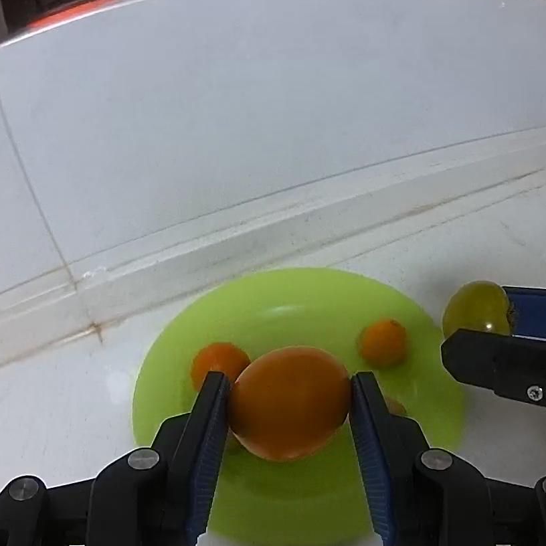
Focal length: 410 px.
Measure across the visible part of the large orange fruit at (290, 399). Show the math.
Real span ≈ 3.2 cm
Endpoints: (290, 346), (290, 461)
Span in pixels = 461 - 346 = 115 px
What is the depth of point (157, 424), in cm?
24.0
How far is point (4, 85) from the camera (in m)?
0.20
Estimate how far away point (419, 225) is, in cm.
40.5
